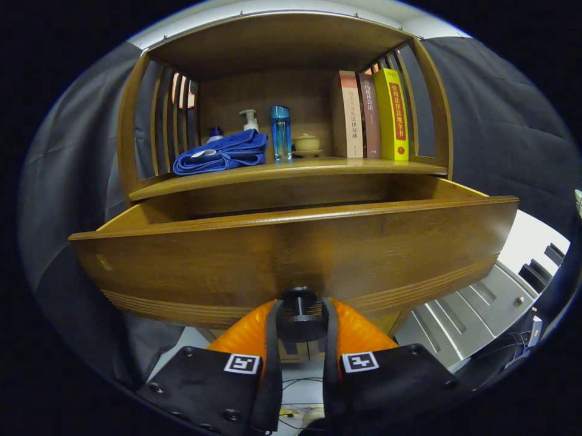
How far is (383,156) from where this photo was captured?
43.5 cm

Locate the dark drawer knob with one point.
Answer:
(299, 301)

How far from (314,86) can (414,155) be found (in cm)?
43.1

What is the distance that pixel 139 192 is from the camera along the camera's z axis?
0.272 metres

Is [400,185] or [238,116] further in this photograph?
[238,116]

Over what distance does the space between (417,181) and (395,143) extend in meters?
0.116

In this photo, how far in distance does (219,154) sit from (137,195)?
0.181 m

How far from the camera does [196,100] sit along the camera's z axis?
1.617 ft

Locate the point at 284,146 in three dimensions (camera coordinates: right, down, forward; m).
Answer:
(-0.023, -0.245, 0.555)

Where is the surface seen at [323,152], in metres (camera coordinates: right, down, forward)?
(0.103, -0.245, 0.611)

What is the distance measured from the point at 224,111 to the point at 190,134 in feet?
0.467

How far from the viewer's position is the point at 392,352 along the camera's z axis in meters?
0.057

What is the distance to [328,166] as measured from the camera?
10.47 inches

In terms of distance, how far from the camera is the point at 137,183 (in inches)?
11.53

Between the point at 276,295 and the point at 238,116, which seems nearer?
the point at 276,295

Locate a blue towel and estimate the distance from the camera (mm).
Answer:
(222, 154), 347 mm

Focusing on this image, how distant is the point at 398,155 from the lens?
1.258 feet

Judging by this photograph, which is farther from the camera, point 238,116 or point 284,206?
point 238,116

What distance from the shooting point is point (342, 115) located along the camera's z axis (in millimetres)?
424
